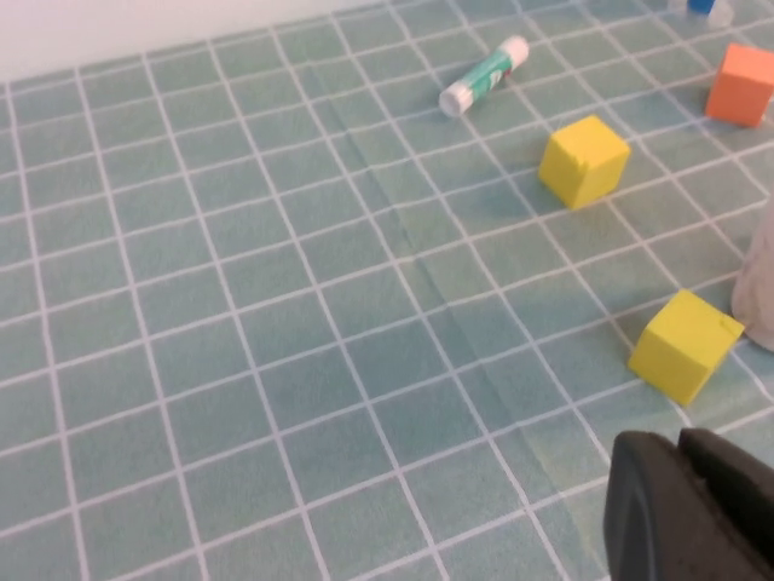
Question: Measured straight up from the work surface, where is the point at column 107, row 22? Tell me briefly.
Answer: It's 29mm up.

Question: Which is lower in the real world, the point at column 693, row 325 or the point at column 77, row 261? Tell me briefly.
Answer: The point at column 77, row 261 is lower.

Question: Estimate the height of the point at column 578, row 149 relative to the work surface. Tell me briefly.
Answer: It's 36mm up.

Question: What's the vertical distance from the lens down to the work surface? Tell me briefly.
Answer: The camera is at 331mm.

